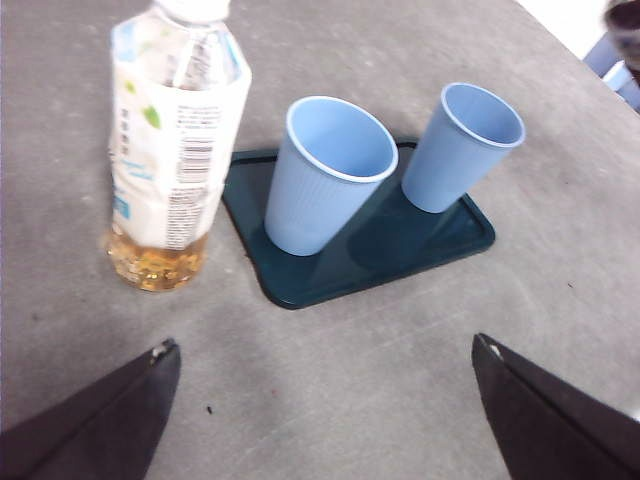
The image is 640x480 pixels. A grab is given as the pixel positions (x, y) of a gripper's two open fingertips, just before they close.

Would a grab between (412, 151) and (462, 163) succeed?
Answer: No

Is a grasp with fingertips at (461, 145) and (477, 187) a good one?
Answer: Yes

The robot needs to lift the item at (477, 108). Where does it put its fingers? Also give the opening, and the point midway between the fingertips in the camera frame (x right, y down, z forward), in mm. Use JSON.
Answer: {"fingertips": [[421, 111], [490, 176]], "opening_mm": 90, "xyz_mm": [117, -90, 419]}

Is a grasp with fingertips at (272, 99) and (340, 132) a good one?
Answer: No

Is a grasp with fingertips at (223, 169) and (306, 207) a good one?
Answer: No

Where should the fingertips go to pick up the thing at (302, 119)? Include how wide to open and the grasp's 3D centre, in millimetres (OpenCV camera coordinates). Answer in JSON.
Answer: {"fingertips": [[271, 174], [386, 190]], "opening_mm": 90, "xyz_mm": [3, -42, 329]}

